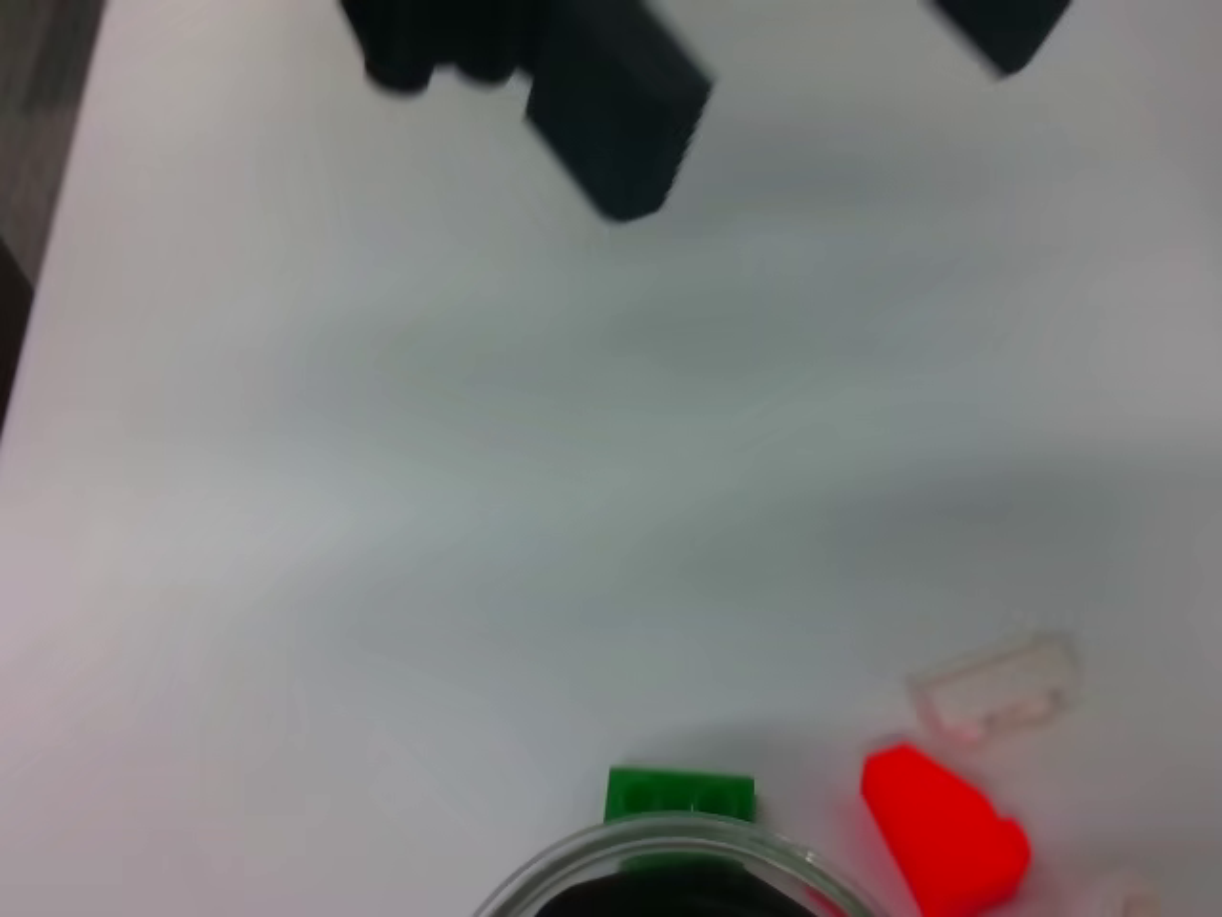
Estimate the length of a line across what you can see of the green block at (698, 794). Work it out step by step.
Actual size ~ 3.1 cm
Endpoints: (606, 794), (755, 794)
Size in the image = 755 - 606 = 149 px
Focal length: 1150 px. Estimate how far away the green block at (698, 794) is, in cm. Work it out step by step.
Distance from the camera = focal length * actual size / size in the image = 1150 * 3.1 / 149 = 23.9 cm
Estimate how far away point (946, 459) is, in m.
0.30
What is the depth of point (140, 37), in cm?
45.8
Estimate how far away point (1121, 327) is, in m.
0.32
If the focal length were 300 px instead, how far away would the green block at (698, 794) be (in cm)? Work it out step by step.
Distance from the camera = focal length * actual size / size in the image = 300 * 3.1 / 149 = 6.2 cm
